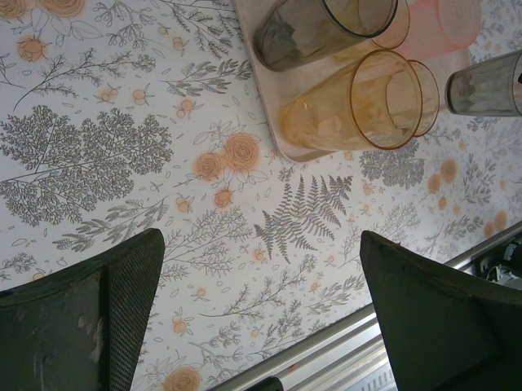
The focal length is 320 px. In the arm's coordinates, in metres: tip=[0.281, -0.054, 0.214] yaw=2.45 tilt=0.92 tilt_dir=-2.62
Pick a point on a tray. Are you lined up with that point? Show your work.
Tray: pixel (278, 87)
Spot straight below the gripper: (180, 207)
Gap right in the picture ≈ 0.113 m
Gap up in the picture ≈ 0.139 m
Picture right, in the arm's axes = (cos(yaw), sin(yaw)) = (cos(2.45), sin(2.45)) = (-0.770, 0.638)
Picture up, in the arm's axes = (-sin(yaw), cos(yaw)) = (-0.638, -0.770)
Move = gap right × picture right + gap up × picture up = 0.113 × (-0.770, 0.638) + 0.139 × (-0.638, -0.770) = (-0.176, -0.035) m
Target = tip + move = (0.281, -0.054) + (-0.176, -0.035) = (0.105, -0.089) m
Distance to move = √((-0.176)² + (-0.035)²) = 0.179 m
Lined up (within 0.02 m)? 0.179 ≥ 0.02, so no
